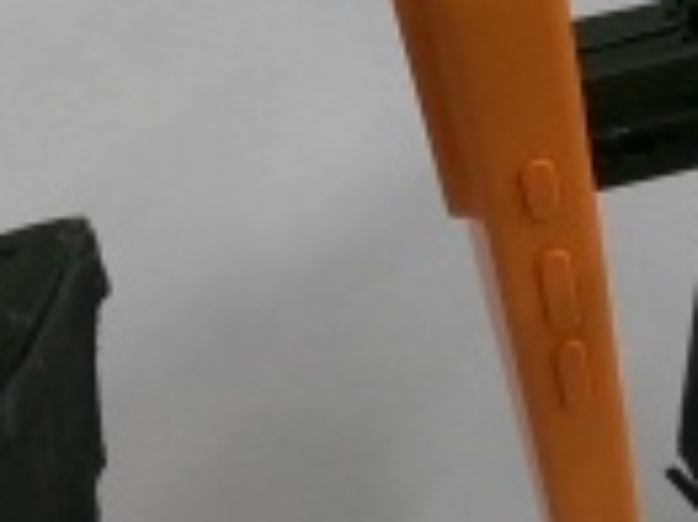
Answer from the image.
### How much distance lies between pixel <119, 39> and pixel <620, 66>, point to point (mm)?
Approx. 248 mm

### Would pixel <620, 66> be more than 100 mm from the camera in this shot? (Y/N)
Y

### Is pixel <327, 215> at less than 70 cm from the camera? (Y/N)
Y

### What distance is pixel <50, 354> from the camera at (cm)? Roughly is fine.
Approx. 9 cm

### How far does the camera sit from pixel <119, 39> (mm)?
Approx. 399 mm

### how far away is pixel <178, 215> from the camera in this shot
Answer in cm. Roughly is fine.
Approx. 35 cm

